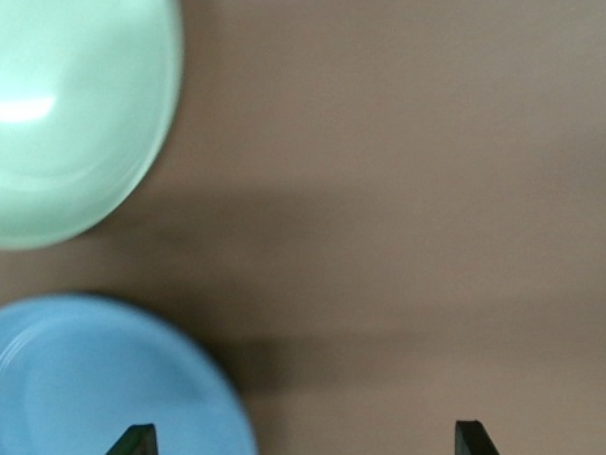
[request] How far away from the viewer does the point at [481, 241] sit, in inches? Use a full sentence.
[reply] The distance from the camera to the point at [481, 241] is 10.1 inches.
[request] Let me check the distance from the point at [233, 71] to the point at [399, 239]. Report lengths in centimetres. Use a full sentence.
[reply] The point at [233, 71] and the point at [399, 239] sit about 12.1 centimetres from each other.
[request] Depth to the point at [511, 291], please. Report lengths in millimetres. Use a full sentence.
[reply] Measured from the camera, the point at [511, 291] is 258 millimetres away.
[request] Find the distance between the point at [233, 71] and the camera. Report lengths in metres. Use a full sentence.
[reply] From the viewpoint of this photo, the point at [233, 71] is 0.263 metres away.
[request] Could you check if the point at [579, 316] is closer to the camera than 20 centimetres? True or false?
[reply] False
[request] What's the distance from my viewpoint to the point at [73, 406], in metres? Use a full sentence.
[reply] Seen from the camera, the point at [73, 406] lies at a depth of 0.309 metres.
